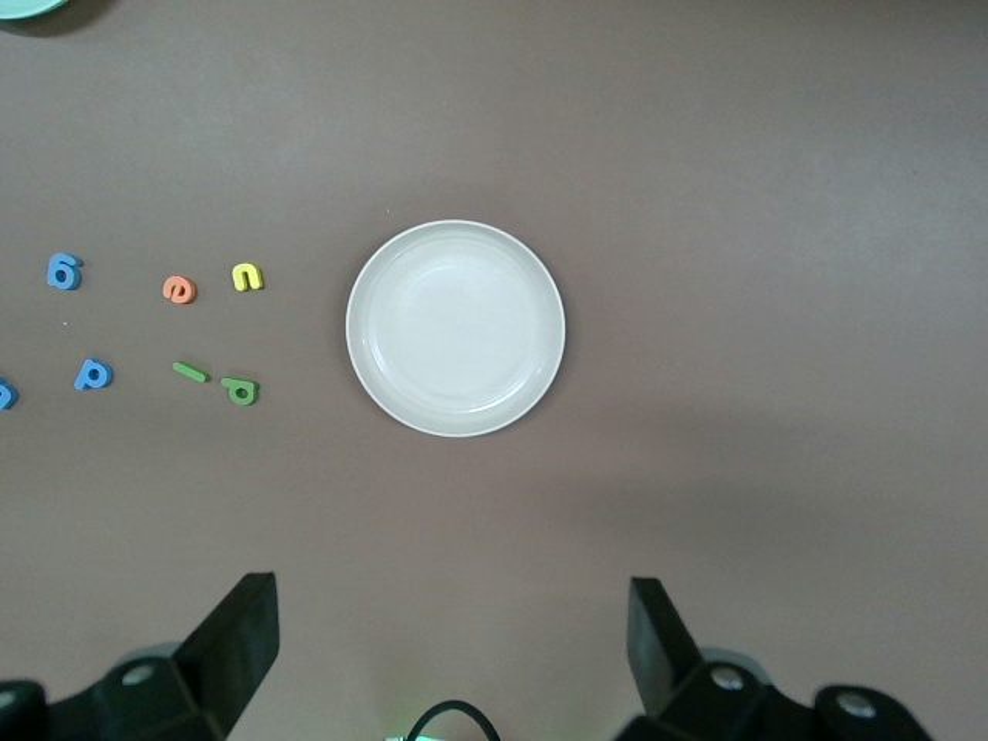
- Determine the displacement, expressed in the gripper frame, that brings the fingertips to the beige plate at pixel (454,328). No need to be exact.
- Left: 1 inch / up: 2 inches / forward: 16 inches.
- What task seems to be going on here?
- A gripper seems to be set up to move small coloured characters or a dish around a table, but the exact goal isn't clear.
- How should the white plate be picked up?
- Gently, by its rim
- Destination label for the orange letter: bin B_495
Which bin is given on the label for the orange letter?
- Bin B_495
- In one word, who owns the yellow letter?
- Unknown; the photo can't show who owns it.
